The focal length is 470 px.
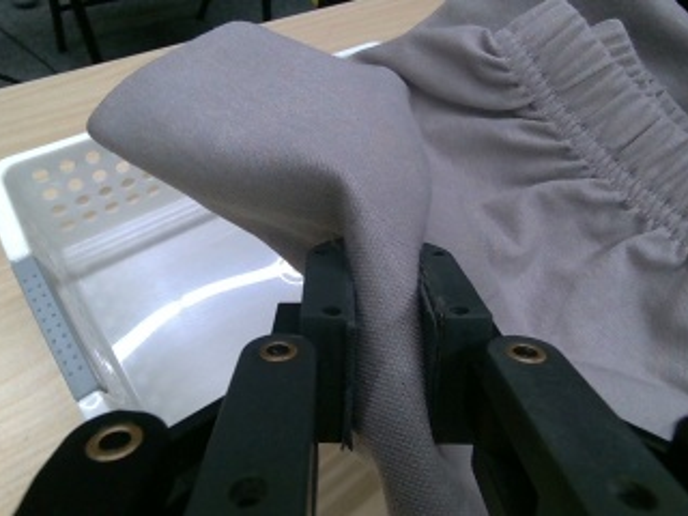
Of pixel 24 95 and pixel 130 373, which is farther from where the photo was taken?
pixel 24 95

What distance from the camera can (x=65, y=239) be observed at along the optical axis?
31.0 centimetres

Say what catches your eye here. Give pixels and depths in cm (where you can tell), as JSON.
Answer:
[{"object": "elastic waistband", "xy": [635, 119], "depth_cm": 18.1}, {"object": "white perforated basket", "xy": [44, 259]}]

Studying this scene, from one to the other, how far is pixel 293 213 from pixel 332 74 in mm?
65

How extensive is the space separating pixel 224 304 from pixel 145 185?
99mm

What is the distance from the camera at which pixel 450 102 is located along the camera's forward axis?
0.638ft

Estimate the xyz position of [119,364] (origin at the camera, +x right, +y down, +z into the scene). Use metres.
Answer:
(-0.138, 0.065, 0.284)

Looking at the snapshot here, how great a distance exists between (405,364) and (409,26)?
1.787 ft

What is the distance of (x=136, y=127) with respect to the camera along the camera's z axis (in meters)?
0.128

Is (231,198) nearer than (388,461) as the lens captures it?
No

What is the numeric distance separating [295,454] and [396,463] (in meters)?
0.037

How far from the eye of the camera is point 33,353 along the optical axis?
0.279 m

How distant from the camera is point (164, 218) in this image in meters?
0.342

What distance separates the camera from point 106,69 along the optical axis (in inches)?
16.47

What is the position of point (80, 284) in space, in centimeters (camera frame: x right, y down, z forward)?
(-17.5, 1.8, 30.6)

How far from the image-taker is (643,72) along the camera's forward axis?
17.9 centimetres

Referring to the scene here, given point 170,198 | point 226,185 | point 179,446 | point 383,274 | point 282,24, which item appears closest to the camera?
point 179,446

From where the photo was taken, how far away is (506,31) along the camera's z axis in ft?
0.615
